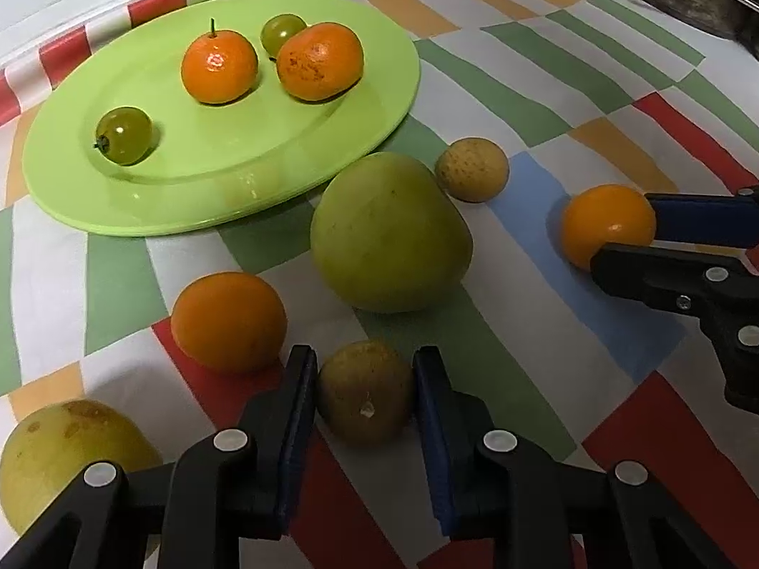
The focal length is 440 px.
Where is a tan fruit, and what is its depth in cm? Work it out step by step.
Pixel: (471, 169)
Edge pixels: (472, 137), (472, 203)
Size in pixels = 203 − 137 = 66 px
Actual size ≈ 2.6 cm
Depth = focal length × actual size / size in pixels = 440 × 2.6 / 66 = 17.3 cm
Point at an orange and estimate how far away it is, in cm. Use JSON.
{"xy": [604, 224], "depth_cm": 13.4}
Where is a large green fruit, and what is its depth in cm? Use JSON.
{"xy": [390, 234], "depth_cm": 11.2}
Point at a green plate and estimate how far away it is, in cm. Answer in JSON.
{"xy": [297, 163], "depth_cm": 16.9}
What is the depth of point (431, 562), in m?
0.097
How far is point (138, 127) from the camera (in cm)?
17.7
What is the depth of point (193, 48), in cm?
19.0
